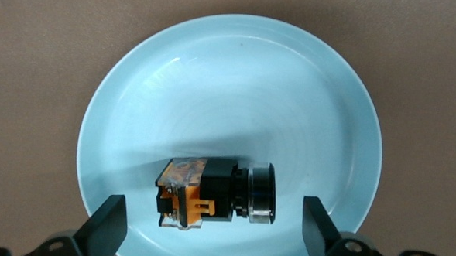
What is the distance between the camera and the switch seen at 214,190? No need to be exact.
Answer:
0.16 meters
